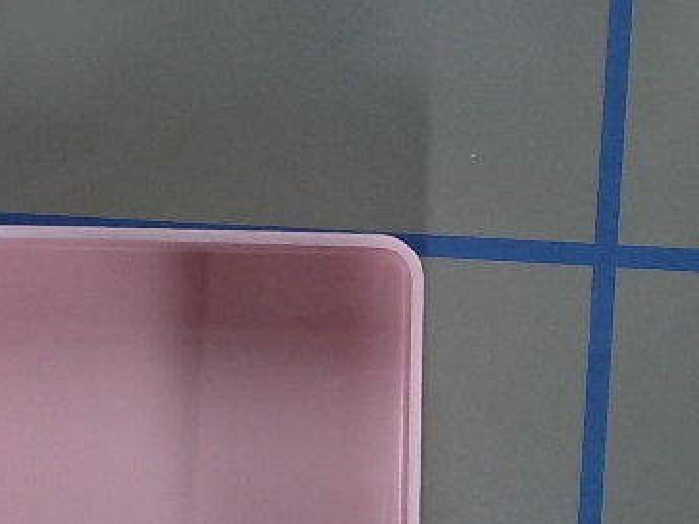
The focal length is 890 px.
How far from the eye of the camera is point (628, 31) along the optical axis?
38.4 cm

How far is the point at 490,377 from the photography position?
39.9cm

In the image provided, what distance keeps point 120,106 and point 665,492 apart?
30.2cm

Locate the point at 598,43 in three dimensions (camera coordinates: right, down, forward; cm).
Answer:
(11.0, -9.7, 38.6)

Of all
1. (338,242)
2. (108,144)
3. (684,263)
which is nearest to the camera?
(338,242)

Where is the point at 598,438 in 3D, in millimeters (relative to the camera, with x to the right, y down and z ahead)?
(111, 78, 395)

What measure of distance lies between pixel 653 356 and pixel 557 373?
4.3 cm

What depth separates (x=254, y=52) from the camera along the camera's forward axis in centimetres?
40.5

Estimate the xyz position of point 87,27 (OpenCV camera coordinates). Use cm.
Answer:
(-12.2, -10.9, 41.4)

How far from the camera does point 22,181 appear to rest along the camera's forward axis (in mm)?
421

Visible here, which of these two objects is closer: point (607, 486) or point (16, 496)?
point (607, 486)

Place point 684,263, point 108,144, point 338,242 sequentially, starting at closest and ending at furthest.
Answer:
point 338,242 < point 684,263 < point 108,144

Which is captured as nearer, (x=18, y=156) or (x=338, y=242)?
(x=338, y=242)

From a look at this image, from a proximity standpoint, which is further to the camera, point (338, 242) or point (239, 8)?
point (239, 8)

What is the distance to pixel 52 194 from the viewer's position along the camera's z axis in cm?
41.9

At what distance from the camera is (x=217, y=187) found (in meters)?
0.410

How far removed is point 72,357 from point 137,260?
2.17 inches

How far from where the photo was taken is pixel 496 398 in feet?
1.311

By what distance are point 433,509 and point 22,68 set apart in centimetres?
27.9

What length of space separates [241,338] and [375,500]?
0.311 feet

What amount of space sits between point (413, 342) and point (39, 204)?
213 millimetres

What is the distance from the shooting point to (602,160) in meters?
0.389

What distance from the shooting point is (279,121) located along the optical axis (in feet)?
1.329
